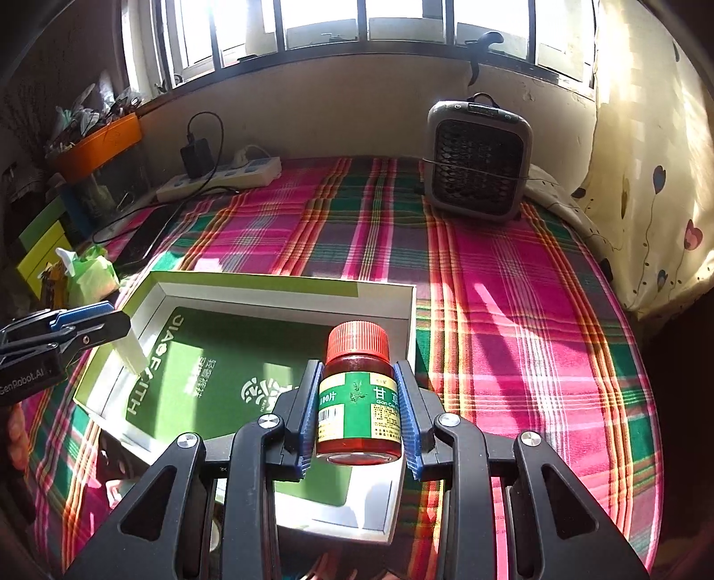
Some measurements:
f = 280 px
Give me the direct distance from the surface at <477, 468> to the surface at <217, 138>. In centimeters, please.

59.0

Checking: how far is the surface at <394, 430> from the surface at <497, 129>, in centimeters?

27.4

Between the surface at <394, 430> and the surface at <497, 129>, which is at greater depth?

surface at <497, 129>

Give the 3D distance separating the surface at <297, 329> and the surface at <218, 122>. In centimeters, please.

46.5

